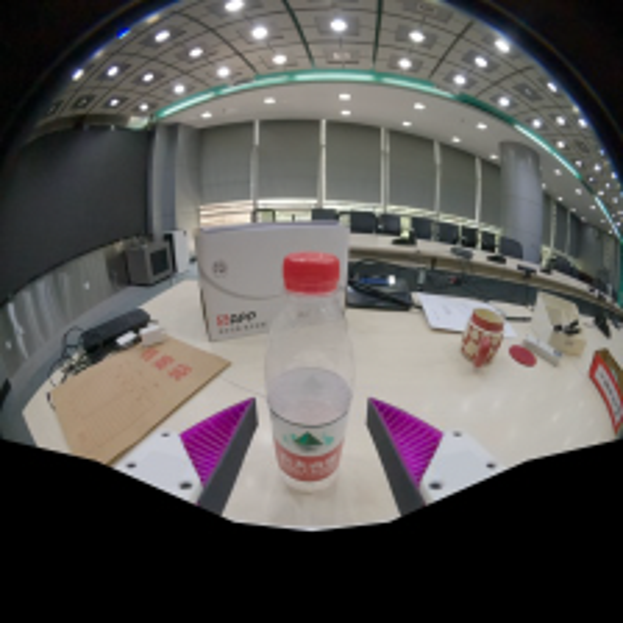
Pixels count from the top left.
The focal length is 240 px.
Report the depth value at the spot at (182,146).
About 323.5 cm.
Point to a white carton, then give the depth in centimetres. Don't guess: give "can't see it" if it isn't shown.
(246,301), 46.2 cm
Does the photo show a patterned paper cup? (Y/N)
Y.
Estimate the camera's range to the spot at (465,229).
About 474.4 cm.
